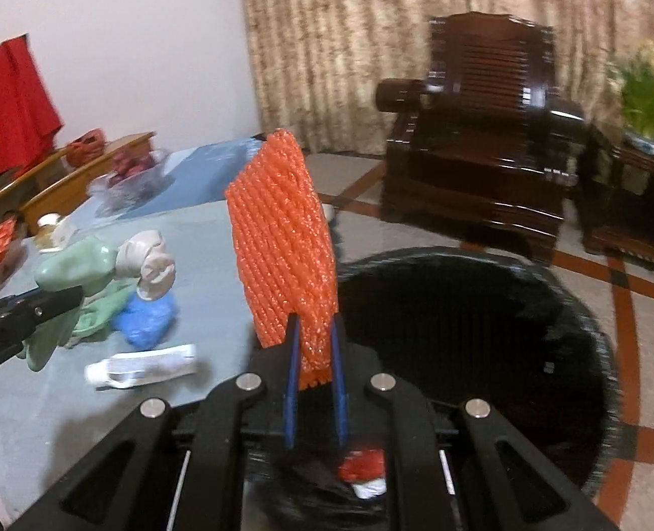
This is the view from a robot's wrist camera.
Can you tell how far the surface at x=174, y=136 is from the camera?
Around 1.823 meters.
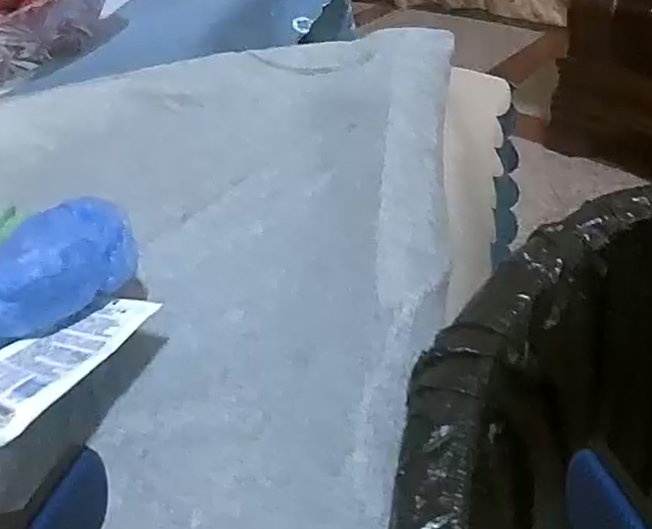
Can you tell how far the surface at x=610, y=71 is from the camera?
Around 1.064 meters.
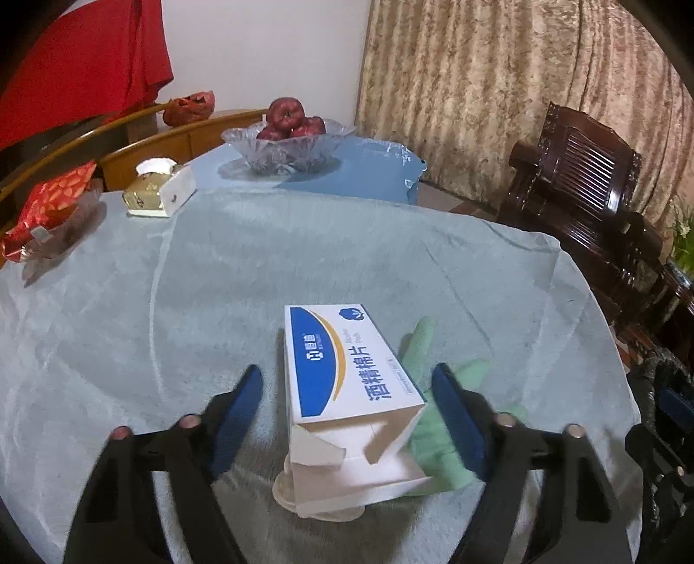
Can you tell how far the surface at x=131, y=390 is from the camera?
Around 0.143 meters.
